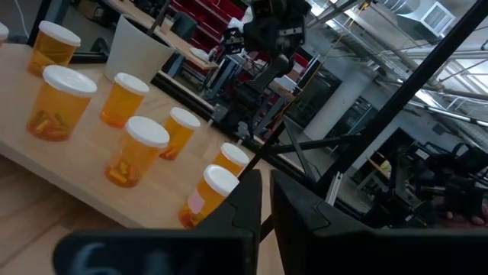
Compute the lateral displacement of the white cap @ (145, 129) from the center of the fingertips. In meters, please. Answer in JSON. Count right as positive. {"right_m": -0.112}
How far away from the viewer does the white cap @ (145, 129) sit, in meters? Answer in JSON. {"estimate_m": 0.250}
